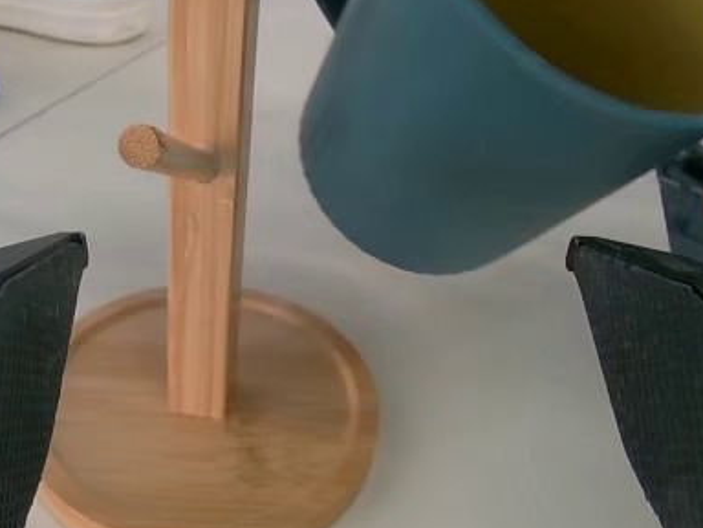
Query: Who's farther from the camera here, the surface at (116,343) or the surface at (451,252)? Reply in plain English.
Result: The surface at (116,343), I'd say.
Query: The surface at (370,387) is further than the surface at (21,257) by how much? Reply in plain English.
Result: My estimate is 0.187 m.
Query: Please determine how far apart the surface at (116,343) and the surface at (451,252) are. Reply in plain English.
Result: Approximately 0.143 m.
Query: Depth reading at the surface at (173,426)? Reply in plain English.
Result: Close to 0.241 m.
